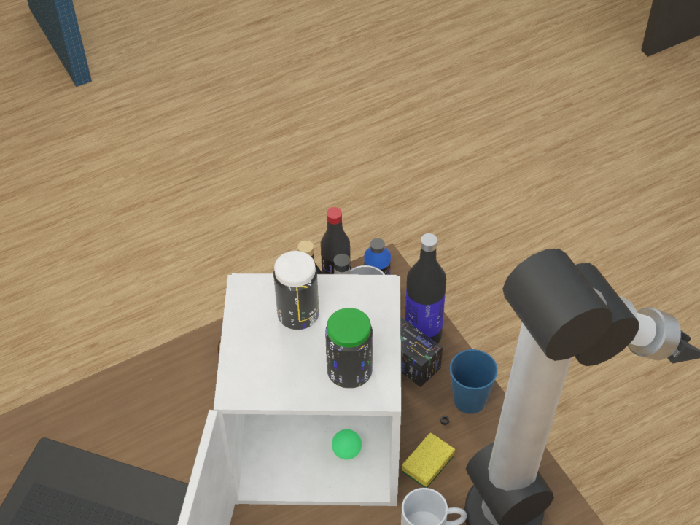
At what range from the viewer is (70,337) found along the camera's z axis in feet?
10.850

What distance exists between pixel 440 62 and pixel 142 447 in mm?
2113

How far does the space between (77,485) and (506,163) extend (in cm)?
192.2

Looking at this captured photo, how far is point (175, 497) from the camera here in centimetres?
220.1

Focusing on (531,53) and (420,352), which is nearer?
(420,352)

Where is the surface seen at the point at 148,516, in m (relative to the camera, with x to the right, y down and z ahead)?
(-0.367, 0.463, 2.178)

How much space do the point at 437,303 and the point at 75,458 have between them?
0.746 metres

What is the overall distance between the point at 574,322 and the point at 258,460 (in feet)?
2.729

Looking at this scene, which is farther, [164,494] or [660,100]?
[660,100]

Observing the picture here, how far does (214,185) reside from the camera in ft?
12.000

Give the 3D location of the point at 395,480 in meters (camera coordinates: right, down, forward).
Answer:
(0.081, 0.386, 2.121)

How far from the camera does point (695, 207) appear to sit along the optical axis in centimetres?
358.0

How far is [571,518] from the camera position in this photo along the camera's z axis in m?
2.179

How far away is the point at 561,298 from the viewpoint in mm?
1638

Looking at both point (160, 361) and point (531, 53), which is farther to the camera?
point (531, 53)

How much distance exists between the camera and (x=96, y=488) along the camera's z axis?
7.264 feet

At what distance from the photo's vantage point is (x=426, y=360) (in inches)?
90.91

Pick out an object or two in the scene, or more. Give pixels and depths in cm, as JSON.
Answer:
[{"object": "mug", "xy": [428, 509], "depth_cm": 217.7}, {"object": "jar", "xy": [348, 348], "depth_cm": 188.0}]
